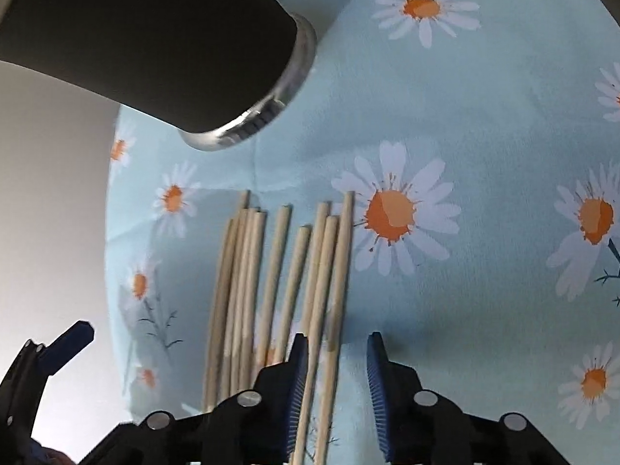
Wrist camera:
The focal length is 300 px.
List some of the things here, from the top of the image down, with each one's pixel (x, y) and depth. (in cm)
wooden chopstick: [256, 238], 15.5 cm
wooden chopstick: [278, 248], 15.1 cm
wooden chopstick: [220, 295], 16.5 cm

